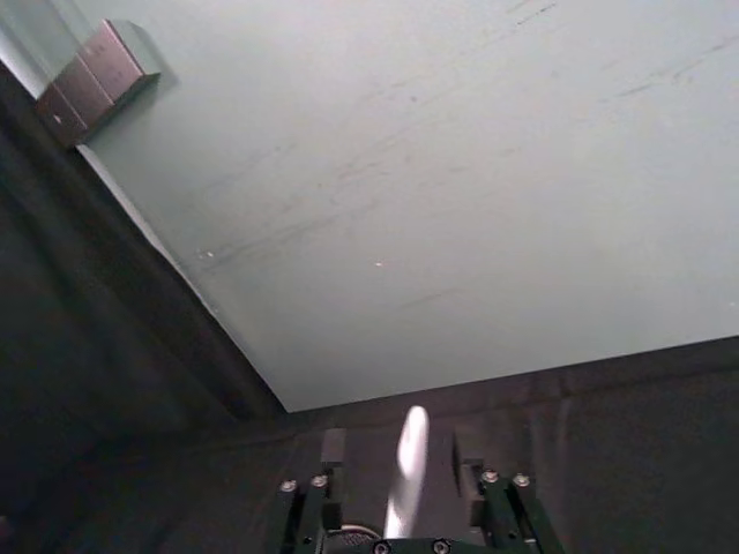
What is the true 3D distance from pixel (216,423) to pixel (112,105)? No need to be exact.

Approx. 661 mm

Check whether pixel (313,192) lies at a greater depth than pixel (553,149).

Yes

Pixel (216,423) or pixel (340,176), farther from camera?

Pixel (216,423)

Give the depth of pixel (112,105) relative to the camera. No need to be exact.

Approx. 750 mm

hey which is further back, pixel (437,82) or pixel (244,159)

Pixel (244,159)

